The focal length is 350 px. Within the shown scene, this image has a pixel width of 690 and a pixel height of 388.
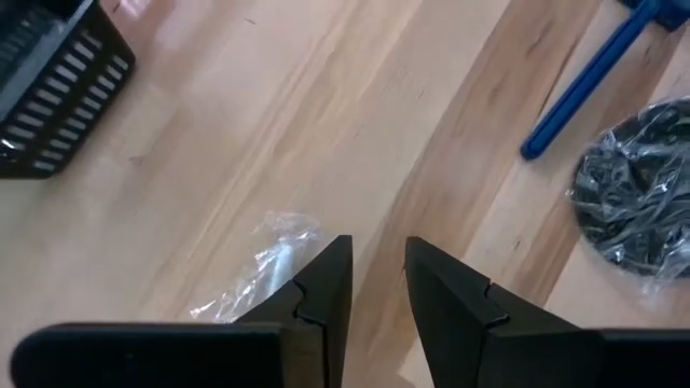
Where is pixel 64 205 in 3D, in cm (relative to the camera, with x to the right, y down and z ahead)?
(-16.1, 0.5, 19.7)

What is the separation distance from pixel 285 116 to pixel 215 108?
4.2cm

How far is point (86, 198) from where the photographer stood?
19.6 cm

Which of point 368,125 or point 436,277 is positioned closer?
point 436,277

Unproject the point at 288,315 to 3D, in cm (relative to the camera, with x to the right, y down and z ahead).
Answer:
(-1.0, 2.1, 6.1)

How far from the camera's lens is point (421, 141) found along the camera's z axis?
185mm

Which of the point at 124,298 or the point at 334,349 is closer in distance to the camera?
the point at 334,349

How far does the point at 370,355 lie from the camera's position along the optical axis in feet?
0.554

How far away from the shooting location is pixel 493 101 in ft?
0.610

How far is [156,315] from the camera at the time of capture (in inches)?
7.14

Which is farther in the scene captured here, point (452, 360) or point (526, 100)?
point (526, 100)

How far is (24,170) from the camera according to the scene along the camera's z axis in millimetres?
174

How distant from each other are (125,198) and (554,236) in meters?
0.228

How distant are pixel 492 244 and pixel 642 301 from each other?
7.2 cm

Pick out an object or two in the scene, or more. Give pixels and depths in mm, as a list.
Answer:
- wrapped dark disc (636,210): 155 mm

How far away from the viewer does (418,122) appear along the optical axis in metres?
0.187

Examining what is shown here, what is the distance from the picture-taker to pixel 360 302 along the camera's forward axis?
6.83 inches

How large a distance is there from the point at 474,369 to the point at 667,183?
0.158 meters
